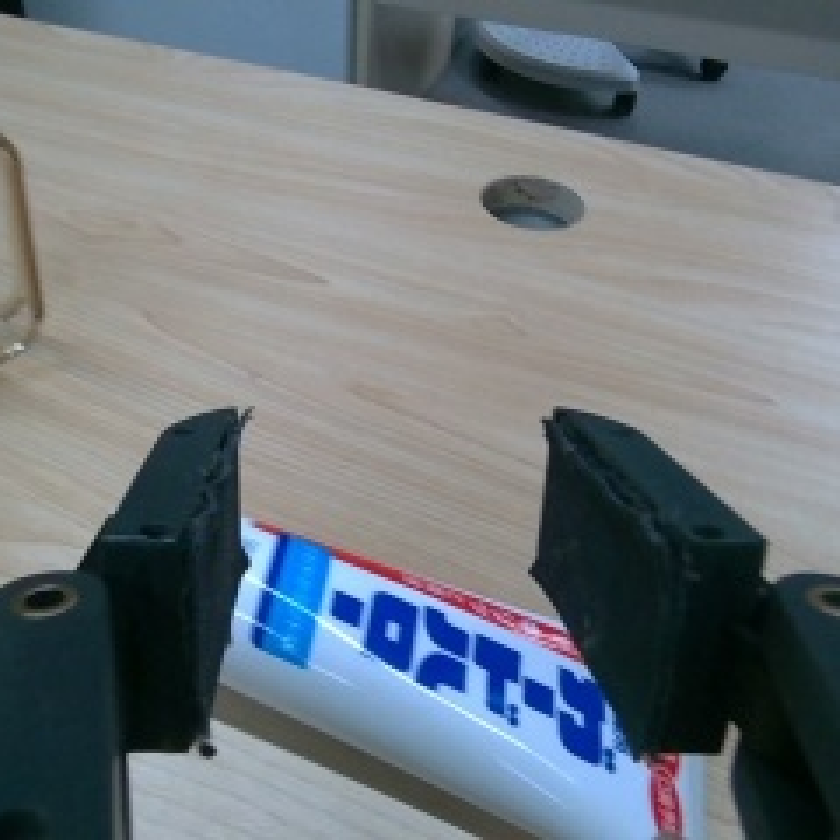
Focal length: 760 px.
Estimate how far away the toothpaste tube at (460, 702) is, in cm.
17.7
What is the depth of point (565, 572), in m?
0.09
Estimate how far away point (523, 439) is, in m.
0.26
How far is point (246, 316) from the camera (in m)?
0.31
